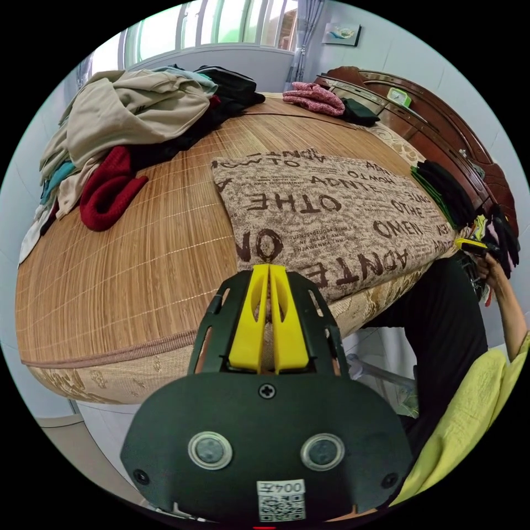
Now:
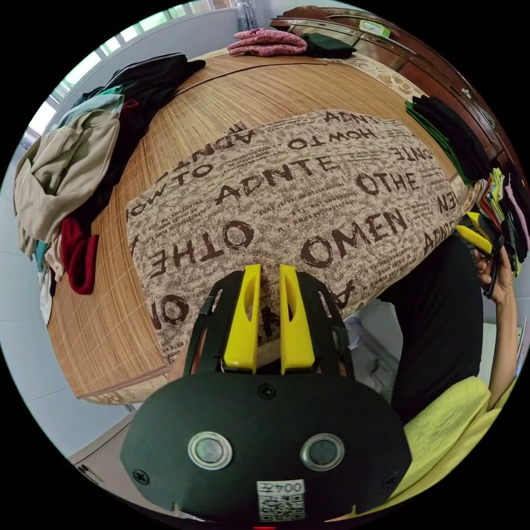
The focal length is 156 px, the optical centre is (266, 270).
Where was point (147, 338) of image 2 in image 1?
[187, 284]
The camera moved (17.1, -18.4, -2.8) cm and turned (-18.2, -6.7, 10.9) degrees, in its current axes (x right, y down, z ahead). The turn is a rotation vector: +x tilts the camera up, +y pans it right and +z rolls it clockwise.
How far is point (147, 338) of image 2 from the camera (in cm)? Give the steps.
Match in image 1: (187, 284)
Lens distortion: too large to triangulate
Depth by eye: about 27.1 cm
